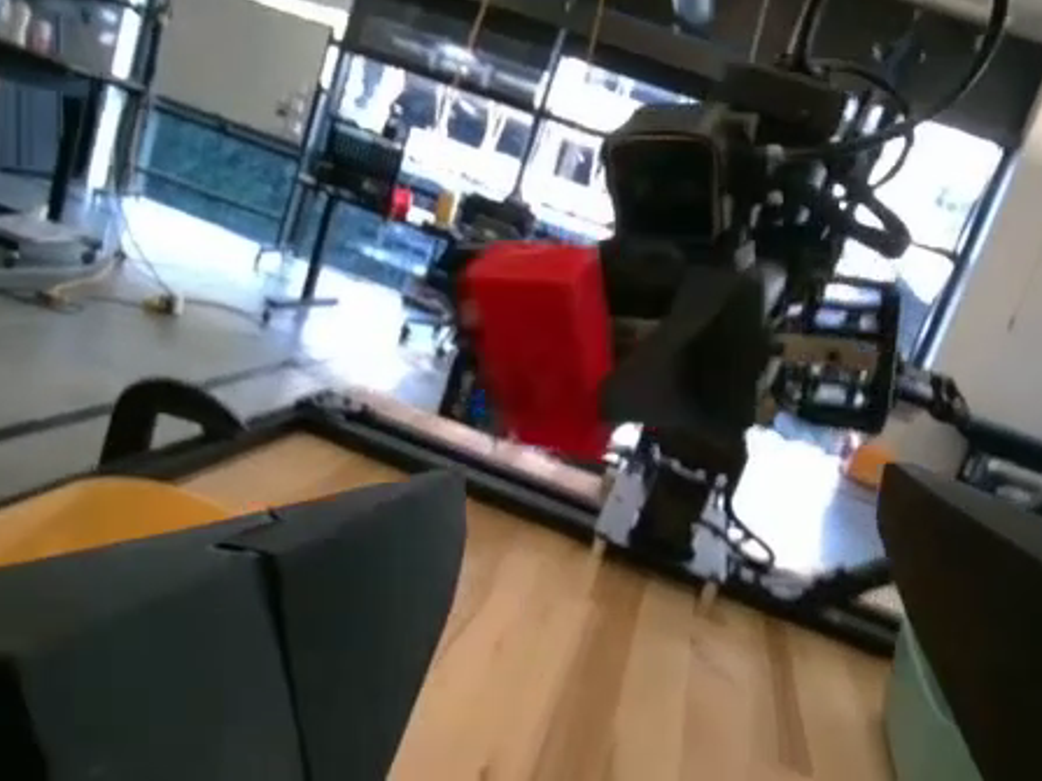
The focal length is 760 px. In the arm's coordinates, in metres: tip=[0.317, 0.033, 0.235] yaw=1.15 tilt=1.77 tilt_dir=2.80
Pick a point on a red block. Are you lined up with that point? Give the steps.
Red block: pixel (532, 283)
Going straight down, the gripper lands: below the picture
Offset right in the picture ~ -0.039 m
Offset up in the picture ~ 0.094 m
Picture right, in the arm's axes = (cos(yaw), sin(yaw)) = (cos(1.15), sin(1.15)) = (0.408, 0.913)
Picture up, in the arm's axes = (-sin(yaw), cos(yaw)) = (-0.913, 0.408)
Move = offset right * picture right + offset up * picture up = -0.039 * (0.408, 0.913) + 0.094 * (-0.913, 0.408) = (-0.102, 0.003) m
New position = tip + move = (0.317, 0.033) + (-0.102, 0.003) = (0.215, 0.036) m
Length of the move = sqrt((-0.102)**2 + 0.003**2) = 0.102 m
Lined up (within 0.02 m)? 0.102 >= 0.02, so no
